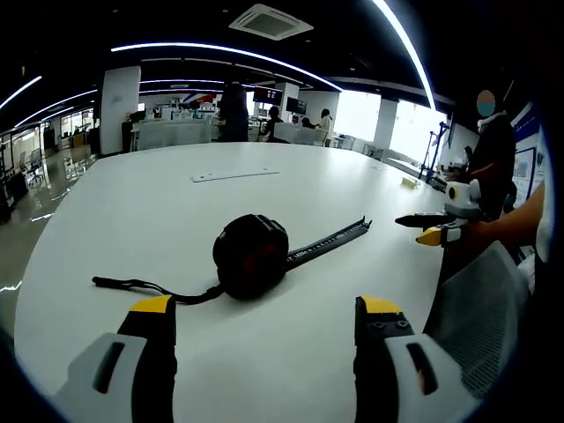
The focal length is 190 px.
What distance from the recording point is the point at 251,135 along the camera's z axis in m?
3.311

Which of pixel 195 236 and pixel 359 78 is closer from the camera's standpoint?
pixel 195 236

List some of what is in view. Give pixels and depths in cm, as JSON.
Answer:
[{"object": "tape measure", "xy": [251, 254], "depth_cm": 17.6}]

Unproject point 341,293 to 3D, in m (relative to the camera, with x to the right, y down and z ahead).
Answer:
(0.089, 0.106, 0.218)

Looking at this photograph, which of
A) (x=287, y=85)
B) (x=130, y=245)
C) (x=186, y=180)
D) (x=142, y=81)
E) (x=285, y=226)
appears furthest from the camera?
(x=287, y=85)

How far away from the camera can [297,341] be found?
6.17 inches

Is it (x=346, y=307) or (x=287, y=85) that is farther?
(x=287, y=85)

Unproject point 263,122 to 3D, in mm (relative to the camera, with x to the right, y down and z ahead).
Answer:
(-235, -1857, 3401)

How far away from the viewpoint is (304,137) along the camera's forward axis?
6.940 ft

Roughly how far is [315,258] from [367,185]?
566 mm

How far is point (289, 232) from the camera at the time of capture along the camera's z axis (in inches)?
12.96

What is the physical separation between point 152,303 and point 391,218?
0.556m

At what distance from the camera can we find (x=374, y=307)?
78mm

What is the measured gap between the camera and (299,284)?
0.227 m

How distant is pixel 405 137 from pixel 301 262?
564.7 cm

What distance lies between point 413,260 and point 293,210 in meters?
0.290

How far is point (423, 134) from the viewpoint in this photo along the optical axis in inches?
136.24

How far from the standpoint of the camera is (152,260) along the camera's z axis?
21.4cm
